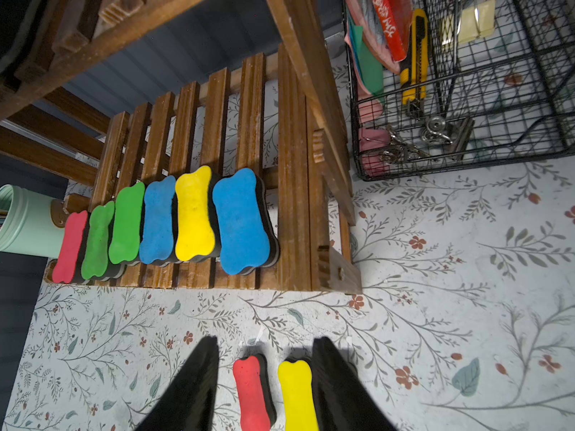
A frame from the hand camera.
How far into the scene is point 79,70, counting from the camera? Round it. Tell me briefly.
Somewhere near 13cm.
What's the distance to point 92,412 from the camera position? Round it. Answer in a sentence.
That's 37cm.
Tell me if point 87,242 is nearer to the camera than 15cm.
No.
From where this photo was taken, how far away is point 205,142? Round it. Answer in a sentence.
Its depth is about 23cm.
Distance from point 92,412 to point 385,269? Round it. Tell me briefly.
approx 50cm
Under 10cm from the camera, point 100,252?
No.
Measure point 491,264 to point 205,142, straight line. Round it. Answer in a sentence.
The distance is about 31cm.
